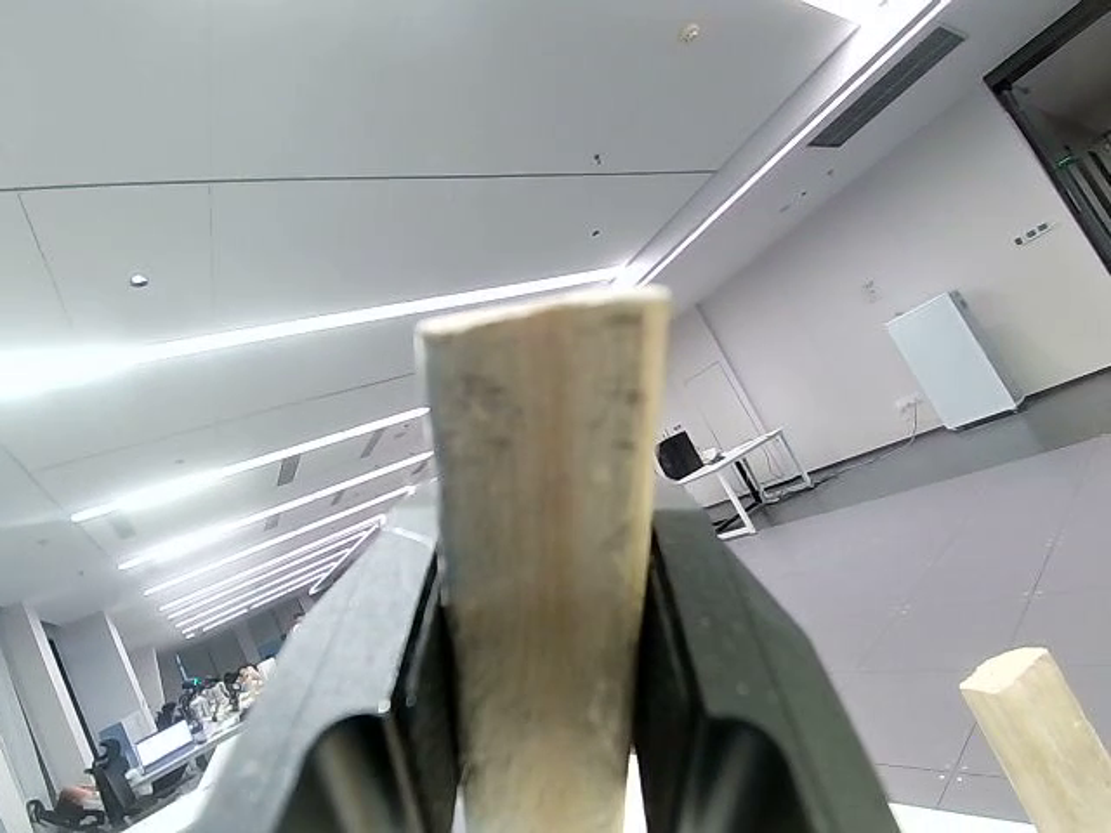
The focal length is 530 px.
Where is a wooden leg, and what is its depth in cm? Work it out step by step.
Location: (542, 389)
Endpoints: (443, 561), (646, 561)
Span in the image = 646 - 443 = 203 px
Real span: about 2.4 cm
Distance from the camera = focal length * real span / span in the image = 530 * 2.4 / 203 = 6.3 cm
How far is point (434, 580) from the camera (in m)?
0.064
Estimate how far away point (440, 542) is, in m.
0.063
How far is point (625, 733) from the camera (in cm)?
7.0
